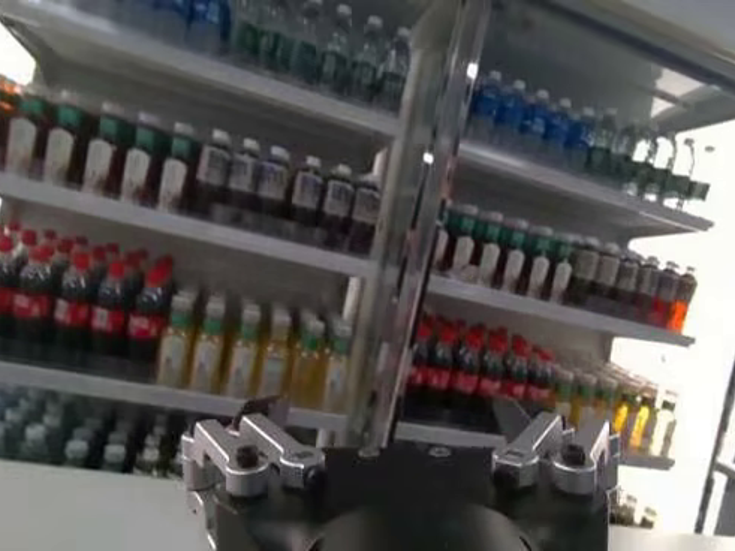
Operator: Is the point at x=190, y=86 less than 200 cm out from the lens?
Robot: yes
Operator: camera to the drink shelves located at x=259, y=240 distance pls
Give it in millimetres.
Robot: Approximately 1058 mm.
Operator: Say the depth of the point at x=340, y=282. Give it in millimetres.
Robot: The depth is 1453 mm.
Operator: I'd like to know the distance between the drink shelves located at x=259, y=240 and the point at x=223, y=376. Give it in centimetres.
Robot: About 31.2 cm, straight-line.
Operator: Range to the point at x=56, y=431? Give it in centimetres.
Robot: Roughly 102.7 cm.
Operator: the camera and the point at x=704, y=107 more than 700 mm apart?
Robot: yes
